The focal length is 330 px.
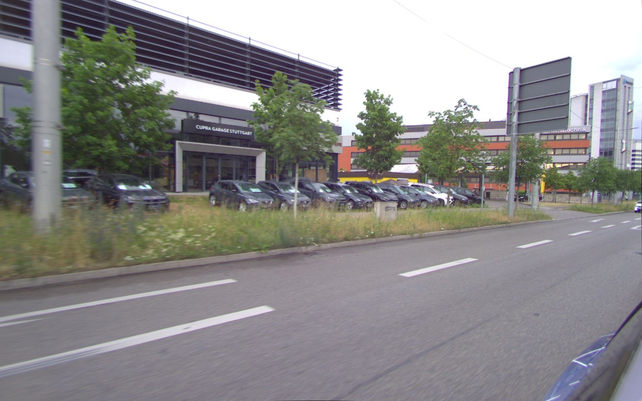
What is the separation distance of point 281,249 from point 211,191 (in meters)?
10.6

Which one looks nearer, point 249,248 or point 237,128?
point 249,248

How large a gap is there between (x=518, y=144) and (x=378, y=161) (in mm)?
10698

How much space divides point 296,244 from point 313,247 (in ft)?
1.65

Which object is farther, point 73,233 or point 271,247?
point 271,247

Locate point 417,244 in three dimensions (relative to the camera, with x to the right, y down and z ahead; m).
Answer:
(3.16, 1.45, 10.44)

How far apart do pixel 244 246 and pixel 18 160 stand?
36492mm

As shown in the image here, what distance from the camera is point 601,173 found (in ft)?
120

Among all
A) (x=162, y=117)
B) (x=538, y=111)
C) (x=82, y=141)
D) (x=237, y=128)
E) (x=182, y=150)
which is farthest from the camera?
(x=237, y=128)

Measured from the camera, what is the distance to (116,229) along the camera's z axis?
7261 mm

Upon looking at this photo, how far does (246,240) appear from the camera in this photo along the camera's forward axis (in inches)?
327

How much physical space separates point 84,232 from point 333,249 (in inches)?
227

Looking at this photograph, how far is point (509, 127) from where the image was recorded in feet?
66.9

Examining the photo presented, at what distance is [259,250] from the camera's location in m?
8.11

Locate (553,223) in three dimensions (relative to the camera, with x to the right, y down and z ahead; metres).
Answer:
(13.73, 1.51, 19.24)

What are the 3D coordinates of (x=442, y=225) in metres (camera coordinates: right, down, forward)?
(5.42, 1.17, 14.28)

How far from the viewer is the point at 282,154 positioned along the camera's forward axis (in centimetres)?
1130

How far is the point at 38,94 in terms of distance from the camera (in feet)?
22.0

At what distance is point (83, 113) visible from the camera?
13.4 meters

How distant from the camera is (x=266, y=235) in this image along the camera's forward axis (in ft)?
28.7

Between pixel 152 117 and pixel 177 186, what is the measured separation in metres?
9.38

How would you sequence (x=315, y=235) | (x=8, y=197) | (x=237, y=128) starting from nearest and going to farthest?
(x=8, y=197) → (x=315, y=235) → (x=237, y=128)

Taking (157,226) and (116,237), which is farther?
(157,226)
